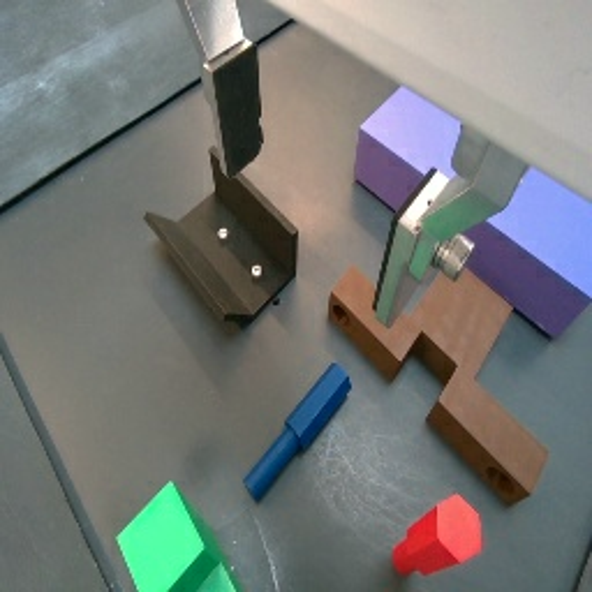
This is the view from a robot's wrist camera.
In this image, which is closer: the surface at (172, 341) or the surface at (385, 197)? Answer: That would be the surface at (172, 341).
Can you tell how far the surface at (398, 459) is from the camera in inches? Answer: 11.0 in, roughly.
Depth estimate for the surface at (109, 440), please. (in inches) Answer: I'd estimate 11.3 in.
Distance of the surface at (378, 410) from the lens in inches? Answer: Approximately 11.7 in.
